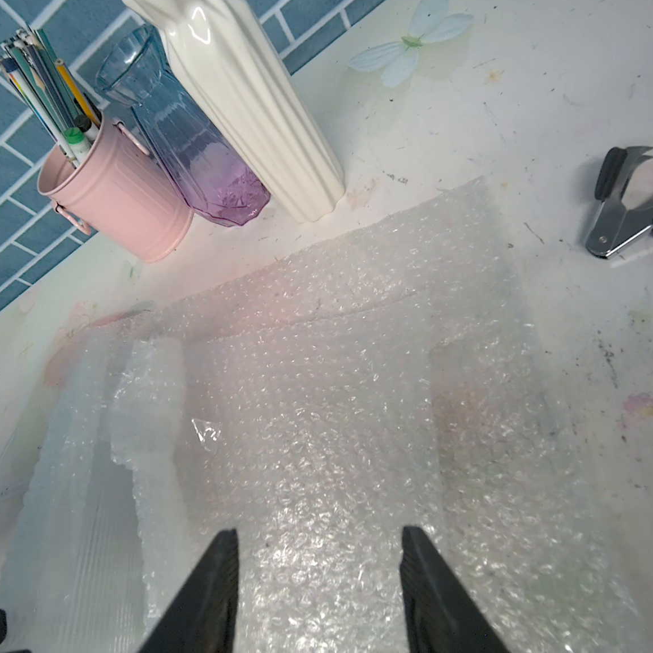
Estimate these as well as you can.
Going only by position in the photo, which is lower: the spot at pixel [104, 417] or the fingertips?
the fingertips

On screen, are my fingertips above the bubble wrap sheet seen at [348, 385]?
no

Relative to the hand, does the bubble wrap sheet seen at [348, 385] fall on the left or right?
right

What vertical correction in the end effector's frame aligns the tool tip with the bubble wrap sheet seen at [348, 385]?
down 61 mm

